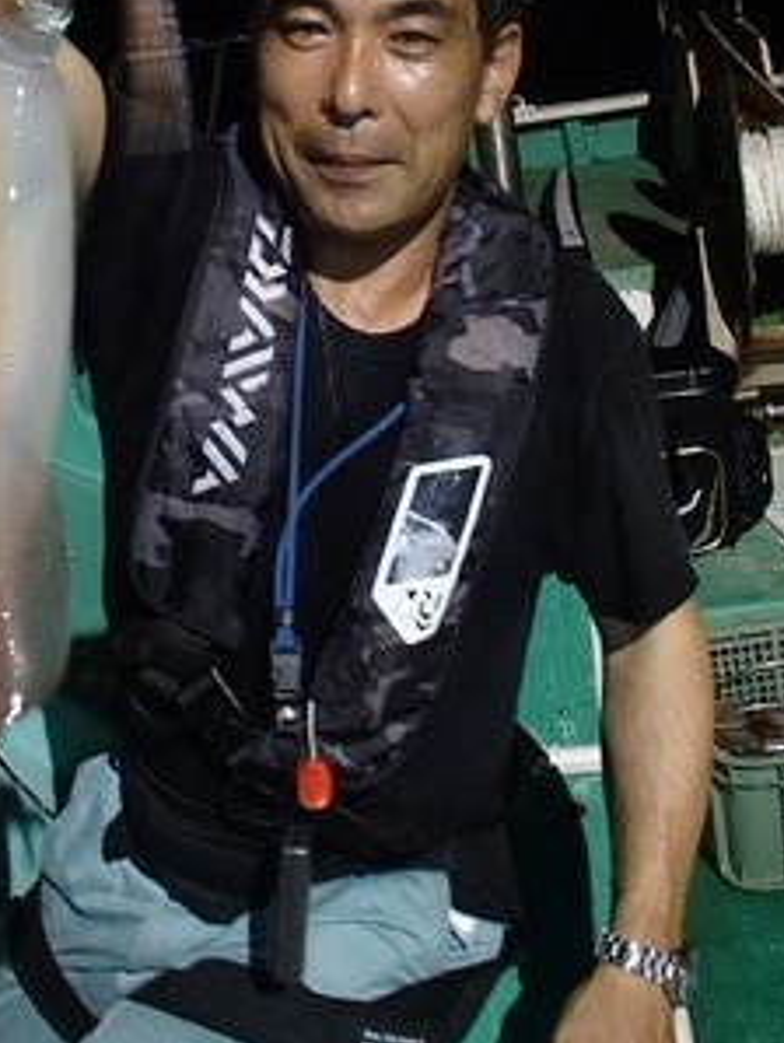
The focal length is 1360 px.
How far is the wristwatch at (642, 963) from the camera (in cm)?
96.5
